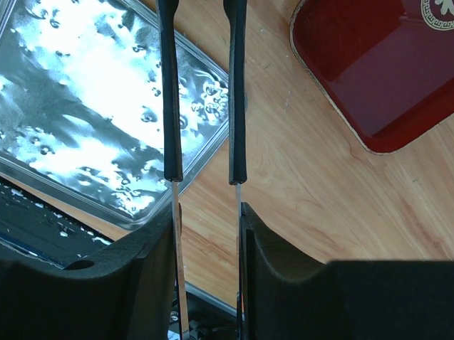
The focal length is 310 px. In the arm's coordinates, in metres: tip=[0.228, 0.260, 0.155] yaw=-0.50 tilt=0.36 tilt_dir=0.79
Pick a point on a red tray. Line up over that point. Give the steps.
Red tray: pixel (400, 60)
Where the gripper would land: (199, 114)
Offset right in the image: about 0.172 m
Offset up in the image: about 0.042 m
Image right, in the arm's axes = (cos(yaw), sin(yaw)) = (cos(-0.50), sin(-0.50)) = (0.878, -0.479)
Image up, in the arm's axes = (-sin(yaw), cos(yaw)) = (0.479, 0.878)
Move = offset right * image right + offset up * image up = 0.172 * (0.878, -0.479) + 0.042 * (0.479, 0.878) = (0.171, -0.046) m
Target = tip + move = (0.228, 0.260) + (0.171, -0.046) = (0.399, 0.214) m
Length of the move = sqrt(0.171^2 + (-0.046)^2) = 0.177 m
Already lined up (within 0.02 m)? 0.177 >= 0.02, so no
